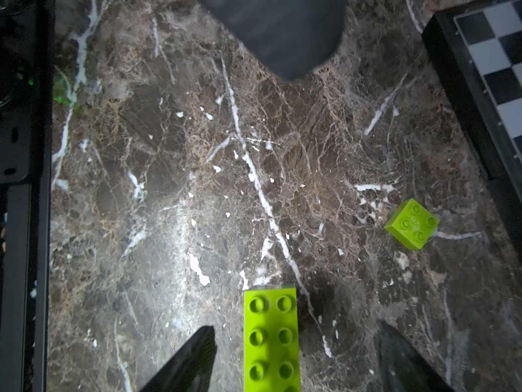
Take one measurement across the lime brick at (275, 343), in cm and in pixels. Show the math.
Physical size ≈ 3.0 cm
Edge pixels: (244, 344), (298, 343)
Size in pixels = √((298 - 244)² + (344 - 343)²) = 54 px
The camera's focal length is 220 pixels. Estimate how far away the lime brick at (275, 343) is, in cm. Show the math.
Depth = focal length · physical size / size in pixels = 220 · 3.0 / 54 = 12.2 cm
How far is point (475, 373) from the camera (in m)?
0.20
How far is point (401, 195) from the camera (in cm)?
22.5
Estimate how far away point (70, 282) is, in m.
0.21
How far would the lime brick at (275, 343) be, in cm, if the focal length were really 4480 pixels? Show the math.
Depth = focal length · physical size / size in pixels = 4480 · 3.0 / 54 = 248.9 cm
